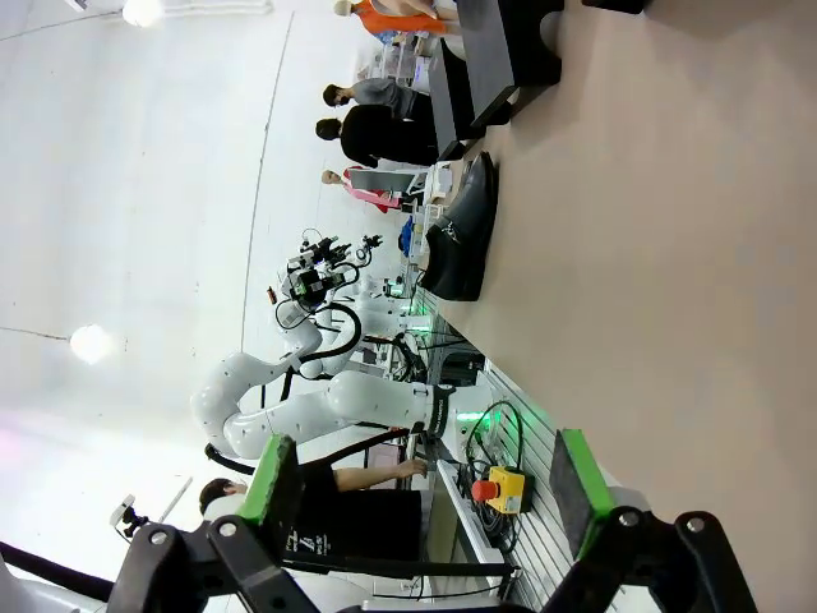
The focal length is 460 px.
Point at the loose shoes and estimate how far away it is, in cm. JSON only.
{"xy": [460, 235], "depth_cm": 77.5}
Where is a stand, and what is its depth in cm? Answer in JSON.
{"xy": [504, 52], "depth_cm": 51.1}
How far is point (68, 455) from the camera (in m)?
3.336
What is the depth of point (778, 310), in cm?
18.3
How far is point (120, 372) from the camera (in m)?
4.436
